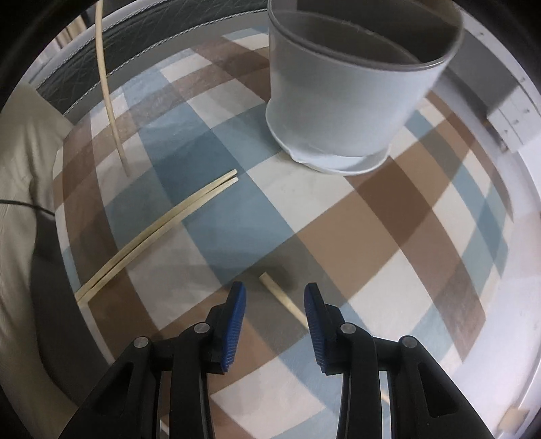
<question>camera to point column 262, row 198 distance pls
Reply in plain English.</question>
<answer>About 15.0 cm from the camera.</answer>
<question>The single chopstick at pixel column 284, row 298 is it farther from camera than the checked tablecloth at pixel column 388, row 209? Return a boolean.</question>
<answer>false</answer>
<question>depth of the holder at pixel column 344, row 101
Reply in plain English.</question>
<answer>Somewhere near 8.4 cm.</answer>
